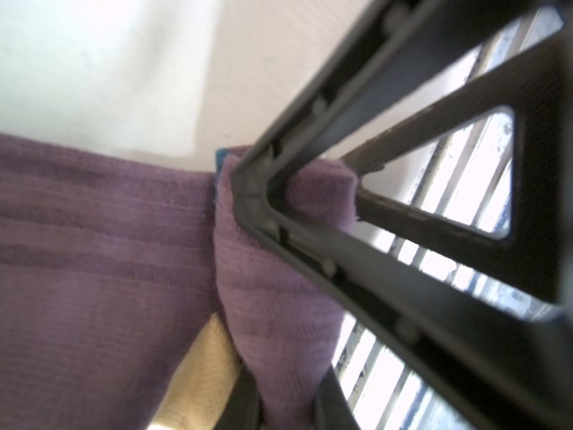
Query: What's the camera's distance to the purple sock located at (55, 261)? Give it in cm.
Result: 7.6 centimetres
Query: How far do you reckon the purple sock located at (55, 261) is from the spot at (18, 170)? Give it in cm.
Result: 2.7 centimetres
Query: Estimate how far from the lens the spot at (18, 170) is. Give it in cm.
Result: 6.8 centimetres
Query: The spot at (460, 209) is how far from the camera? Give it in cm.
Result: 13.2 centimetres
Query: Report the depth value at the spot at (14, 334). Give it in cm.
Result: 7.4 centimetres
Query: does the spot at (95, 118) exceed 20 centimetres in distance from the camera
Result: no
